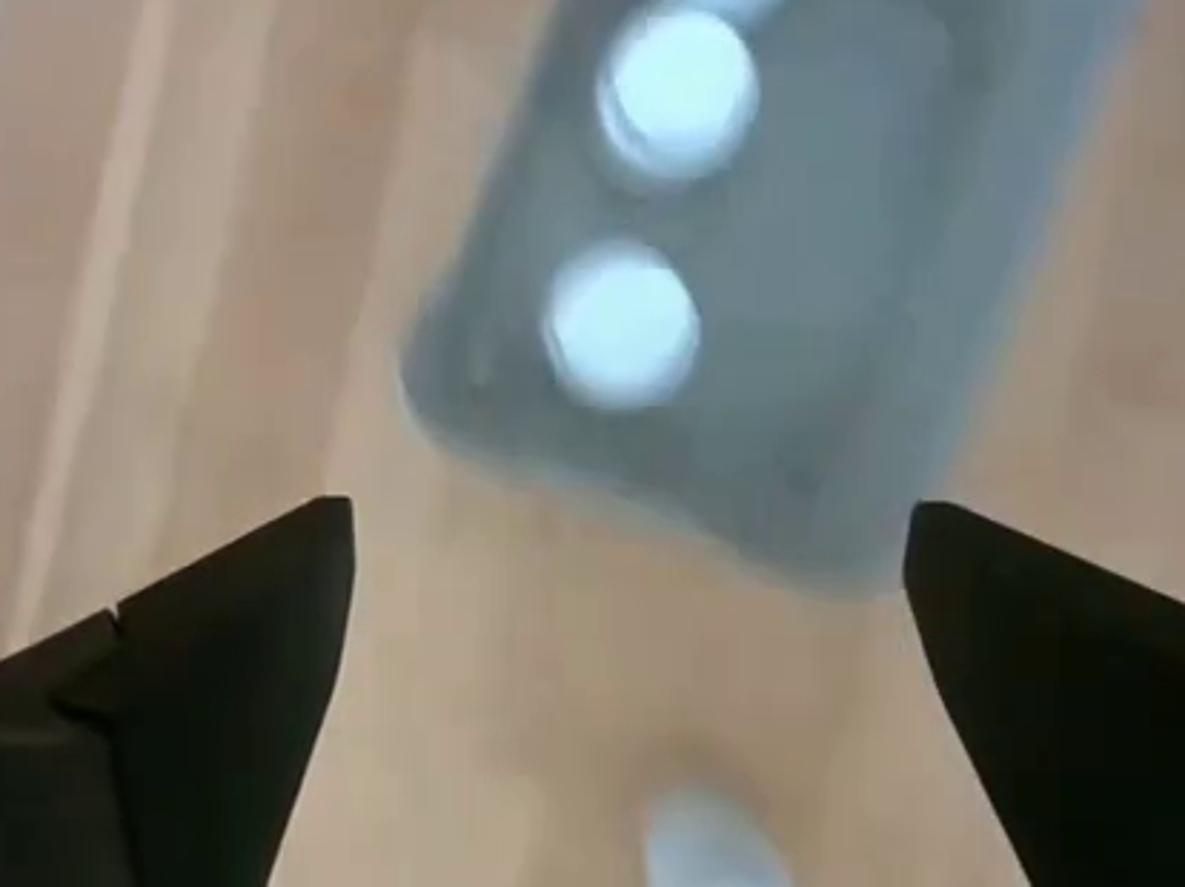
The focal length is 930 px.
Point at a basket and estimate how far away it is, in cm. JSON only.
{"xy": [851, 402], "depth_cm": 31.0}
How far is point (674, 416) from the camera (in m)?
0.309
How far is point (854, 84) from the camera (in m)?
0.309
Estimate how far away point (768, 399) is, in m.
0.310
